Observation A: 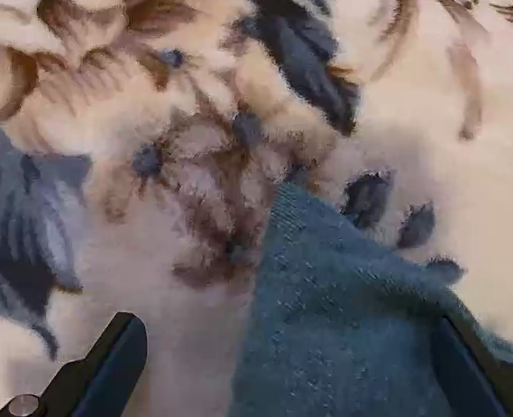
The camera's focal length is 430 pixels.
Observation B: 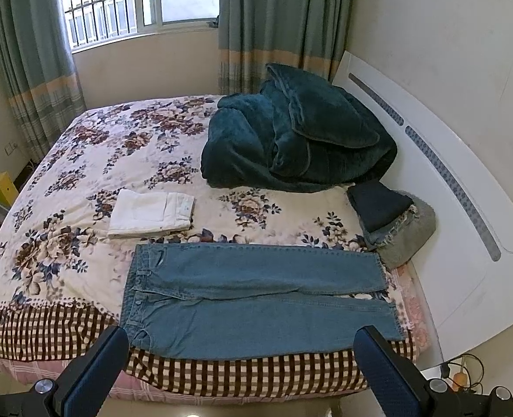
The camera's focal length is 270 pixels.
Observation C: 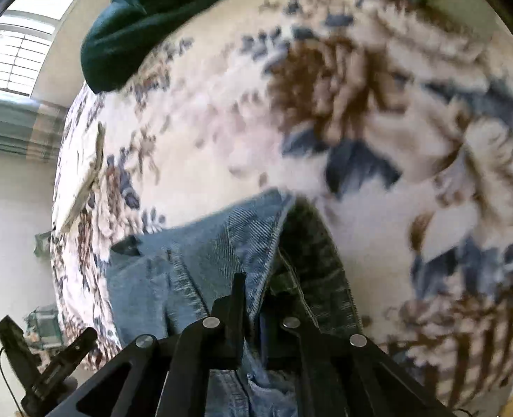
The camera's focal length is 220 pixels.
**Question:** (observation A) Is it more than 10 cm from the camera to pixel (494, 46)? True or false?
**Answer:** True

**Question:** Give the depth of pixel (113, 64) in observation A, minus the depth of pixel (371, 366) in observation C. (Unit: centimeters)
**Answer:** 8.8 cm

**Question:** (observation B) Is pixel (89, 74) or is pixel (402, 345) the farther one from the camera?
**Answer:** Pixel (89, 74)

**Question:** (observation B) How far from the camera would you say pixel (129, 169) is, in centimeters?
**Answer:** 113.7 cm

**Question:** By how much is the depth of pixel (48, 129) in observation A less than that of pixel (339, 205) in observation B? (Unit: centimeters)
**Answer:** 78.5 cm

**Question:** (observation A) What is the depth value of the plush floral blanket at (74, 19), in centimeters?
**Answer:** 13.6 cm

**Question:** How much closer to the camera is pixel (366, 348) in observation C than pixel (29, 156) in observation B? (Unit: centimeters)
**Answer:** 178.8 cm

